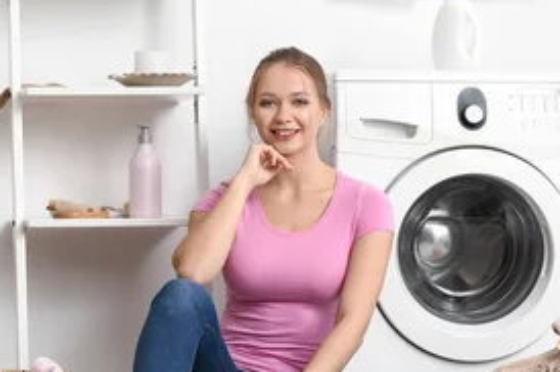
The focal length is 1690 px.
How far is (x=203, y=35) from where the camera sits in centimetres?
362

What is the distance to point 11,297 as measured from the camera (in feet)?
12.0

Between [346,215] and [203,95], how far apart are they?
0.61 m

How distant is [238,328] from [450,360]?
48 cm

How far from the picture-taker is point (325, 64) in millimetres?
3827

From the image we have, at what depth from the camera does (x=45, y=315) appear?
368cm

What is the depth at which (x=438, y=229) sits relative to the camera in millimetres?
3445

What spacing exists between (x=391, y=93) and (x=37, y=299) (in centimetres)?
93

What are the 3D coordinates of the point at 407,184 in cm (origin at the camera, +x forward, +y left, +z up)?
(332, -25, 0)

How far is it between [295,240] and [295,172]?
0.14 metres

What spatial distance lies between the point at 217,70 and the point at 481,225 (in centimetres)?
71

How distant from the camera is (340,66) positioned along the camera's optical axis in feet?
12.5

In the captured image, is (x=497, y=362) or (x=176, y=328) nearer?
(x=176, y=328)

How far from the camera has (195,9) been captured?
3.62 meters

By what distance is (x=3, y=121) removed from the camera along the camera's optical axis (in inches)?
144

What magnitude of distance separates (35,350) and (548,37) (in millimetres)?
1374

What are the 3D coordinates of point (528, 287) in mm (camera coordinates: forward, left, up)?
(3428, -499, -204)

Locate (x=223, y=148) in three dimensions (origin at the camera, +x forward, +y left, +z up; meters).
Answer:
(3.76, 0.12, 0.08)

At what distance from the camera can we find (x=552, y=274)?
340 centimetres

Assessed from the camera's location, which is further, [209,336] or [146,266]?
[146,266]

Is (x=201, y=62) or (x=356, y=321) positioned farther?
(x=201, y=62)
